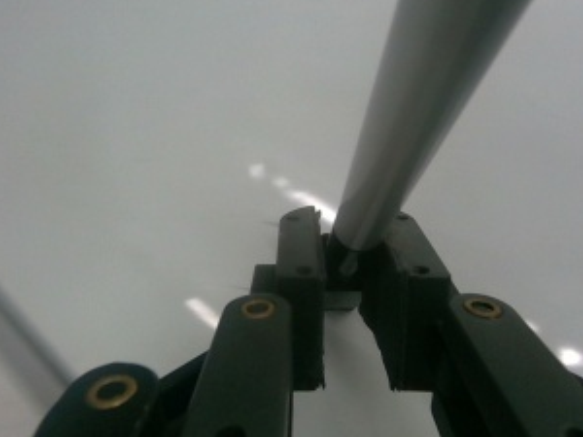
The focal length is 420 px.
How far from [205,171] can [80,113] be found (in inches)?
2.72

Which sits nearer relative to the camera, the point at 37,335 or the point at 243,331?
the point at 243,331

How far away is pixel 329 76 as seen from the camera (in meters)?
0.146

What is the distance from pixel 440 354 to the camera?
0.247 ft

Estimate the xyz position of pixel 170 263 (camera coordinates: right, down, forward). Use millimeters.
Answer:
(-41, 15, 143)

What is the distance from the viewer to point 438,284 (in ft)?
0.244

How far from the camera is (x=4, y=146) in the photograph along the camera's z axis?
18.6 cm

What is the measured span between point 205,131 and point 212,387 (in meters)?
0.115

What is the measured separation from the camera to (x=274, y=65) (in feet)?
0.507

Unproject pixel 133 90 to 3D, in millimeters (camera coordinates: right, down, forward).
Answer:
(-64, -52, 172)

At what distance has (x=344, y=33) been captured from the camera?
0.489 ft

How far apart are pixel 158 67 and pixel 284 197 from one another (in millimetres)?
82

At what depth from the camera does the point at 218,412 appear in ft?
0.167

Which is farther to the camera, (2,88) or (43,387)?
(2,88)

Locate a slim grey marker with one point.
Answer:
(420, 103)

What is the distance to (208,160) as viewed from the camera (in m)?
0.151

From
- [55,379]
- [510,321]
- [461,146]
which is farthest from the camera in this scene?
[55,379]

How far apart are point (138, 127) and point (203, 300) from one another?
0.075 meters
